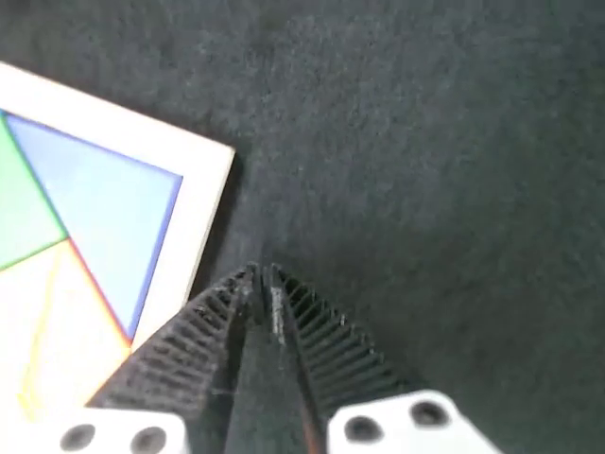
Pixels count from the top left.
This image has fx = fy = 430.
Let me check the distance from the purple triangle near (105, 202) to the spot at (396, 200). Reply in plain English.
Close to 3.3 in.
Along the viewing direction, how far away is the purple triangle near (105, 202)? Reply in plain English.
4.7 in from the camera.
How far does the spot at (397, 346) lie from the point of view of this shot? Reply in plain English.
About 5.2 in.
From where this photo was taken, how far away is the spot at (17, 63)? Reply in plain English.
4.7 in, roughly.
